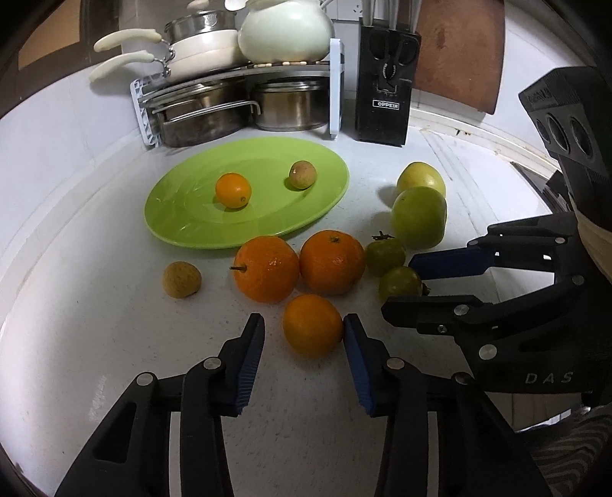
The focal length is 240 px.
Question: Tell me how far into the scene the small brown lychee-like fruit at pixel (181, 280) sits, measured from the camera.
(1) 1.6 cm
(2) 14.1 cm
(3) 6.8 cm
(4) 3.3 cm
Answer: 2

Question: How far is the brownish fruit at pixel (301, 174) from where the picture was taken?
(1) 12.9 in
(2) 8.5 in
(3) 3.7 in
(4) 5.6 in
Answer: 2

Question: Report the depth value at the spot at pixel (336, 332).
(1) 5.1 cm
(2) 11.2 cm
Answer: 2

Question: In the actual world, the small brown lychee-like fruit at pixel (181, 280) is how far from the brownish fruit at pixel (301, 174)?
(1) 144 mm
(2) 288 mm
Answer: 1

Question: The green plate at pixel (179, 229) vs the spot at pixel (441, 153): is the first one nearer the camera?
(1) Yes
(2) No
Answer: 1

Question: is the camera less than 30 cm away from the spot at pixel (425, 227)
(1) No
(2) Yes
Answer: 2

